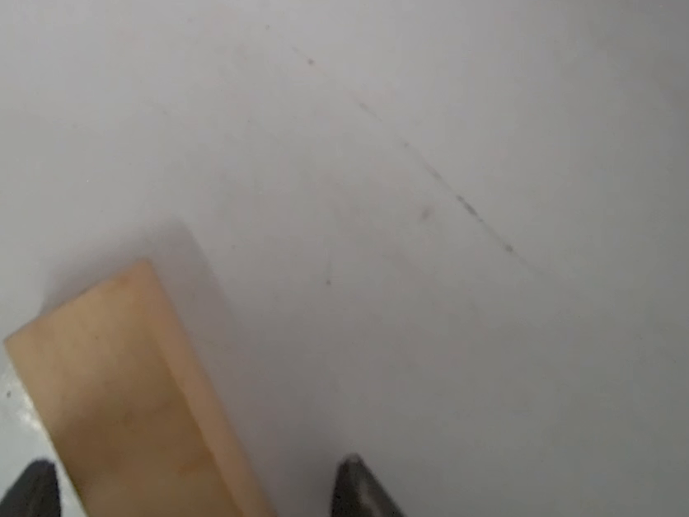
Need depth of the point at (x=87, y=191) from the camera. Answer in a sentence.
The point at (x=87, y=191) appears at a camera distance of 92 mm.
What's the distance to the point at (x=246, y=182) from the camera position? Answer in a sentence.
From where the picture was taken, the point at (x=246, y=182) is about 96 mm away.
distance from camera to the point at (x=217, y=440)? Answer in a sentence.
The distance between the lens and the point at (x=217, y=440) is 94 mm.
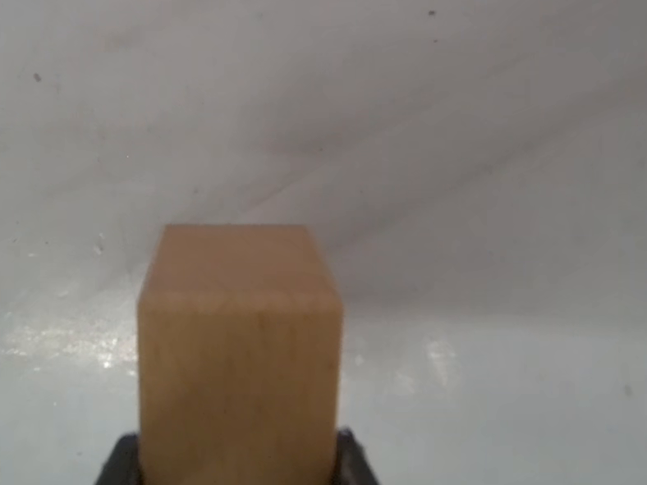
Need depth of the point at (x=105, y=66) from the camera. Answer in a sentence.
The point at (x=105, y=66) appears at a camera distance of 119 mm.
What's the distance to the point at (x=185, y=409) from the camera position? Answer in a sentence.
From where the picture was taken, the point at (x=185, y=409) is about 82 mm away.
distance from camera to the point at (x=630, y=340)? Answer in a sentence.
The distance between the lens and the point at (x=630, y=340) is 148 mm.
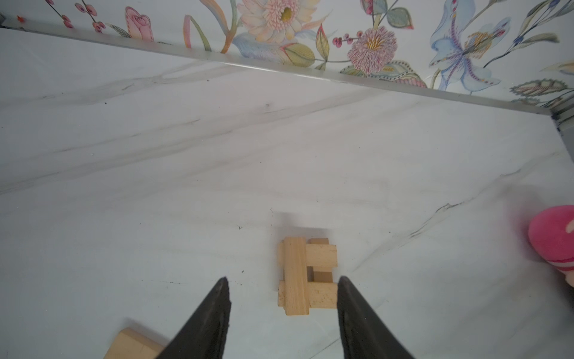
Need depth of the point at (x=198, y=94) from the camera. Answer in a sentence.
The point at (x=198, y=94) appears at a camera distance of 352 mm.
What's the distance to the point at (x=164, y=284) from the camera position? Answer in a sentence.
From where the picture was taken, the point at (x=164, y=284) is about 246 mm away.
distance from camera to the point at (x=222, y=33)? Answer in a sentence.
The distance between the lens and the point at (x=222, y=33) is 388 mm.
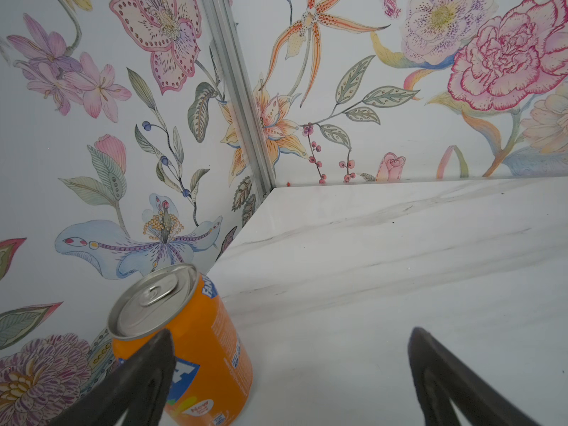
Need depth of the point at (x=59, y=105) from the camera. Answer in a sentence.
The point at (x=59, y=105) appears at a camera distance of 249 mm.
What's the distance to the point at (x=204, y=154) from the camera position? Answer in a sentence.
From where the picture was taken, the point at (x=204, y=154) is about 425 mm away.
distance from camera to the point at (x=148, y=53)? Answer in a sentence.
The distance between the lens and the point at (x=148, y=53) is 329 mm.
